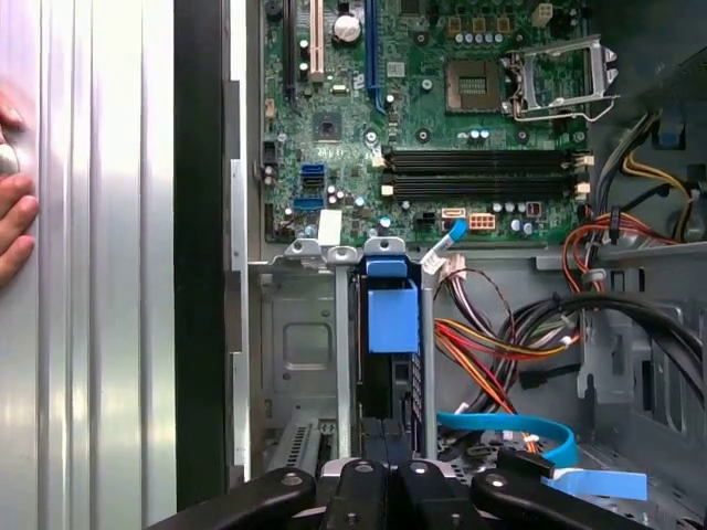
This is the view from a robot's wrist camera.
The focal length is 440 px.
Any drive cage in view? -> yes
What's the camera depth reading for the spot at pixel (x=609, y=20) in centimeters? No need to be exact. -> 31
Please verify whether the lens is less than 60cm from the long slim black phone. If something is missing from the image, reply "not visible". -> not visible
